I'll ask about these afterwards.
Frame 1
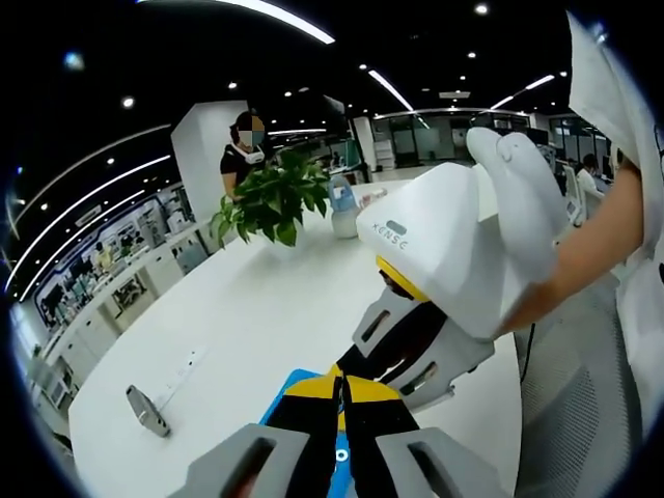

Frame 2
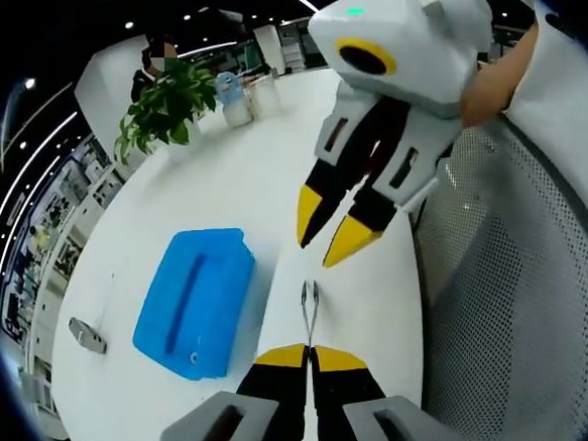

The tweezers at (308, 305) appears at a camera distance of 20.6cm.
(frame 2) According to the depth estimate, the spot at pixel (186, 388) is 17.0cm from the camera.
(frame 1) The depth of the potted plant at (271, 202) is 50.5cm.
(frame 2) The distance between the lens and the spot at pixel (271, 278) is 24.1cm.
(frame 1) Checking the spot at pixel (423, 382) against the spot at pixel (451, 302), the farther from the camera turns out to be the spot at pixel (423, 382).
